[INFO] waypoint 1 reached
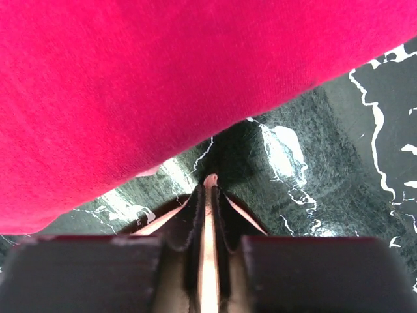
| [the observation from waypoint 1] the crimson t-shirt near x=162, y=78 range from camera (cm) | 6 |
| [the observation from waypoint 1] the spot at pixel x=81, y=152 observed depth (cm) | 7 |
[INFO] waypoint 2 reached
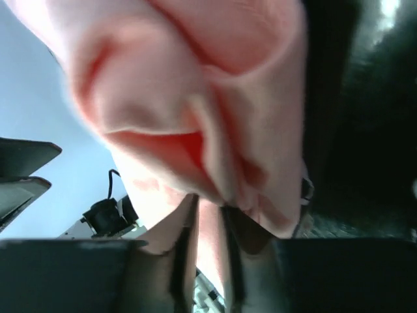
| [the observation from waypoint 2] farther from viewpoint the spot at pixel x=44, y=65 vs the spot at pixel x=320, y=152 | spot at pixel x=44, y=65 |
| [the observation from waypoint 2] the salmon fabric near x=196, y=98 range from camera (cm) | 9 |
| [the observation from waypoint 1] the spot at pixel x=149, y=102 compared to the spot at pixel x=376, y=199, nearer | spot at pixel x=149, y=102 |
